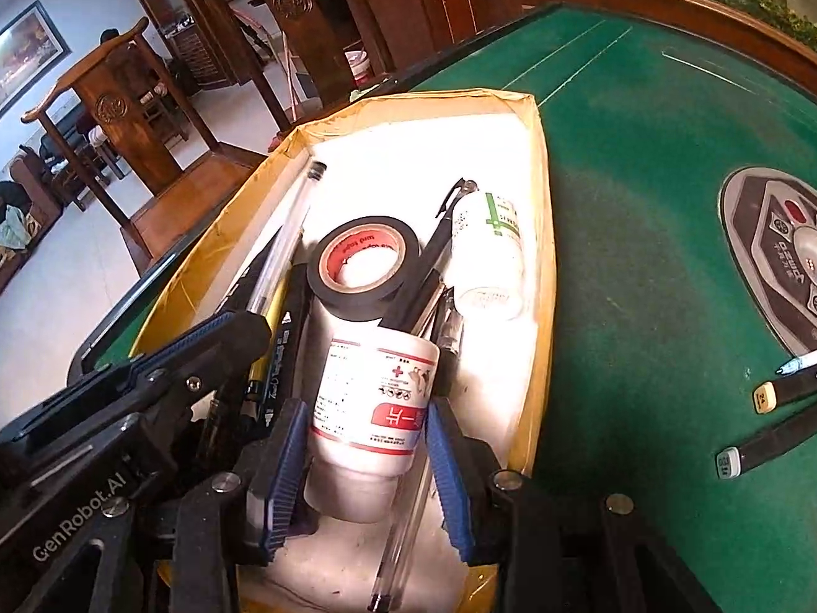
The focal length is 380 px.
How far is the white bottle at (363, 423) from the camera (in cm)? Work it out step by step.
Physical size: about 3.3 cm
Opposite edges: (314, 412), (420, 437)
Size in the image = sqrt((420 - 314)^2 + (437 - 412)^2) = 109 px
Depth = focal length * physical size / size in the image = 380 * 3.3 / 109 = 11.5 cm
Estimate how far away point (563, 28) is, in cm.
35.6
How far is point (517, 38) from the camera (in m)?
0.36
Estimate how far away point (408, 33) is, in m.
1.22
